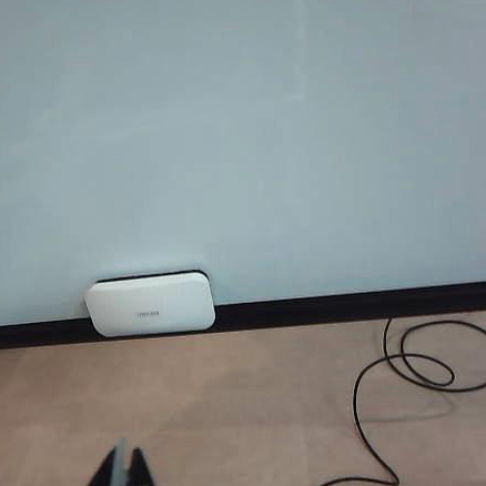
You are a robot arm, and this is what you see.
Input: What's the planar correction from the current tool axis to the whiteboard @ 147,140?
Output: 0.9 inches to the left, then 2.4 inches down
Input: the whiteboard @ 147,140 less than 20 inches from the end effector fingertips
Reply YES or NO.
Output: YES
